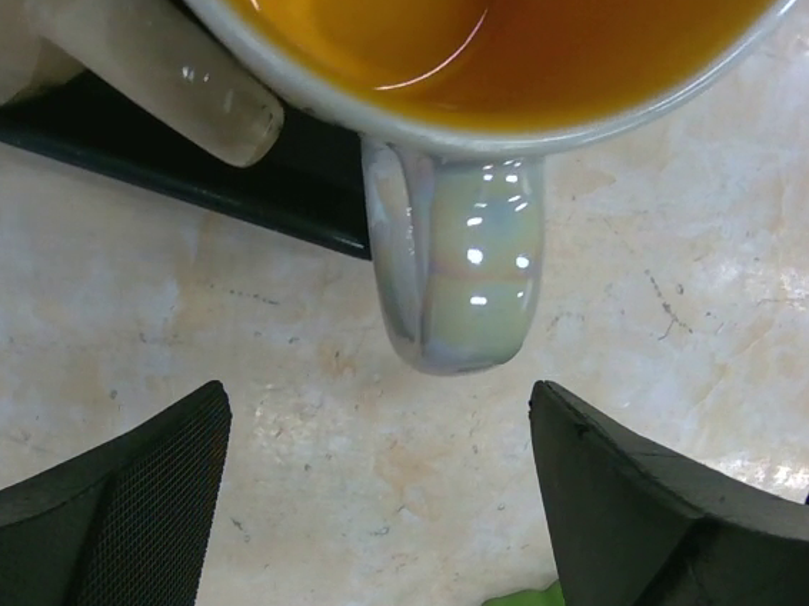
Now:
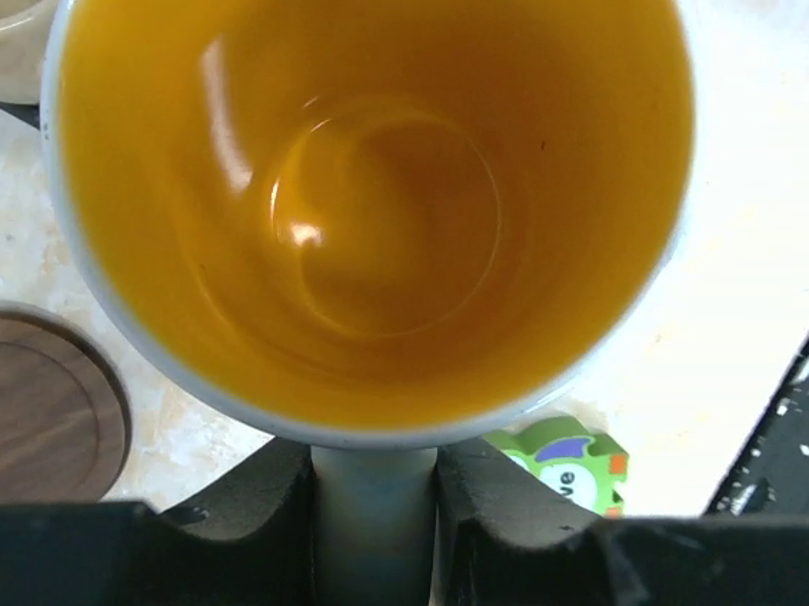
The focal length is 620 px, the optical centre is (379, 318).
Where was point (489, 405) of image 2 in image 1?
moved
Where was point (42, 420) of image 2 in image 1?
out of view
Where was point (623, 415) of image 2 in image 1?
hidden
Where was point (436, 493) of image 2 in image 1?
on the gripper
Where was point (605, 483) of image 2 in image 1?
out of view
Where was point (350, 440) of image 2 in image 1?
moved
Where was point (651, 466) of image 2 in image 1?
hidden
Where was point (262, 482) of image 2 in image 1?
on the gripper
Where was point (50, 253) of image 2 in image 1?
hidden
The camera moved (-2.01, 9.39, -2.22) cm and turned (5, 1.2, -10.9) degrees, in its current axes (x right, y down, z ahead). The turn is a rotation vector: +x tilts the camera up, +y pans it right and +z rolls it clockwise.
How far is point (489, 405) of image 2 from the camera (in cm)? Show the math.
Match in image 1: it moved, so can't triangulate
Estimated depth ≈ 8.1 cm
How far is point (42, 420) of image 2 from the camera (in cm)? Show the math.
Match in image 1: out of view, so can't triangulate
Estimated depth ≈ 23.5 cm
